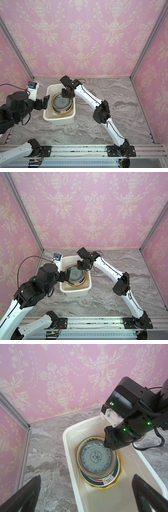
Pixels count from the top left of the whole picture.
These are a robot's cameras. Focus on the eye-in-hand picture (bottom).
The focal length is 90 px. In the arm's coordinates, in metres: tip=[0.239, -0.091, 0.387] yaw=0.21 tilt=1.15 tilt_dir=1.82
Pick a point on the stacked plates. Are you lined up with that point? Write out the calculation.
Stacked plates: pixel (96, 457)
Going straight down, the gripper lands at: (94, 502)
Offset right in the image ≈ 0.018 m
Offset up in the image ≈ 0.152 m
Image right, in the arm's axes = (cos(yaw), sin(yaw)) = (cos(0.21), sin(0.21)) = (0.978, 0.208)
Image up, in the arm's axes = (-sin(yaw), cos(yaw)) = (-0.208, 0.978)
Move = offset right * image right + offset up * image up = 0.018 * (0.978, 0.208) + 0.152 * (-0.208, 0.978) = (-0.014, 0.152) m
New position = tip + move = (0.239, -0.091) + (-0.014, 0.152) = (0.225, 0.061) m
Distance to move = sqrt((-0.014)^2 + 0.152^2) = 0.153 m
Lined up (within 0.02 m)? 0.153 >= 0.02, so no
